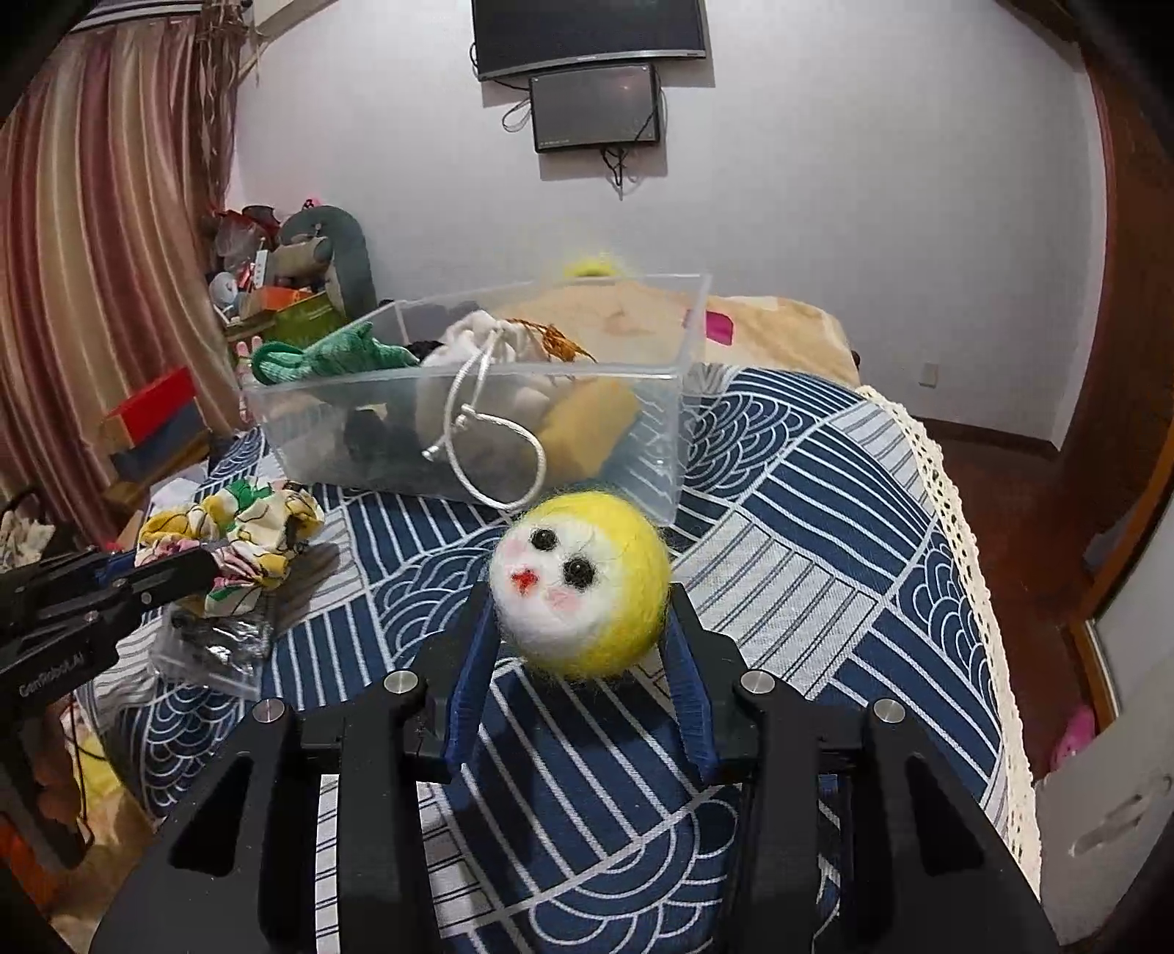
From where the picture was taken, the yellow plush at (x=580, y=574) is about 10.0 centimeters away.
From the lens, the navy patterned cloth is about 9.8 centimeters away.
The span of the yellow plush at (x=580, y=574) from edge to edge is 4.3 centimeters.
